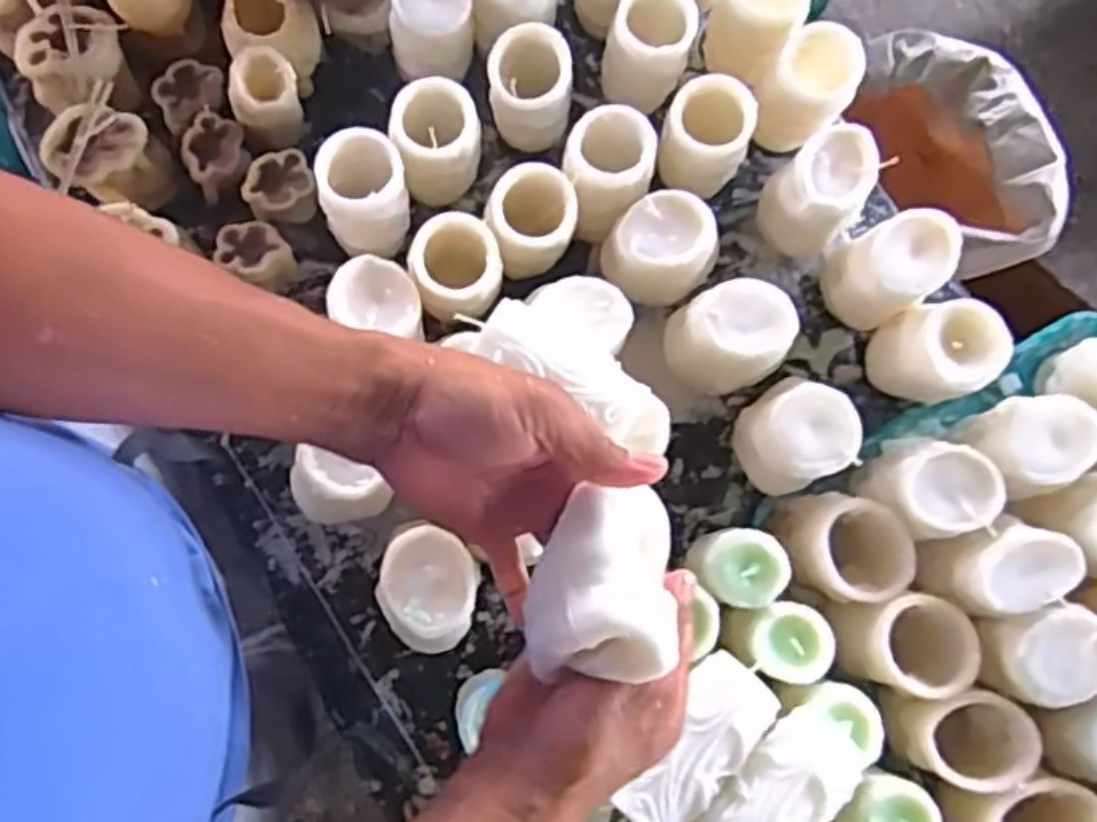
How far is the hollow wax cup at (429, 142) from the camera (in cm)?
67.5
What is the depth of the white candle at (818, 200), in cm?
68.7
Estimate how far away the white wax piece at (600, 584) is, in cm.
40.7
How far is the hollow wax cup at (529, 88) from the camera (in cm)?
68.6
